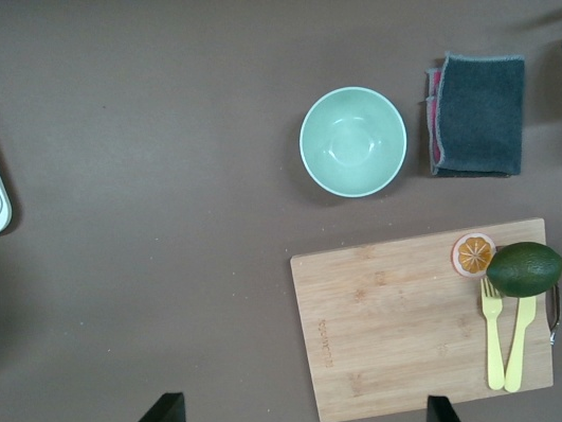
> What gripper opening do I need for the mint bowl at (351, 137) (millimetres)? Reply in plain English.
119 millimeters or so.
> Any idea how far the mint bowl at (351, 137) is from the orange slice at (474, 249) (millimetres)? Reply in plain English.
~209 millimeters
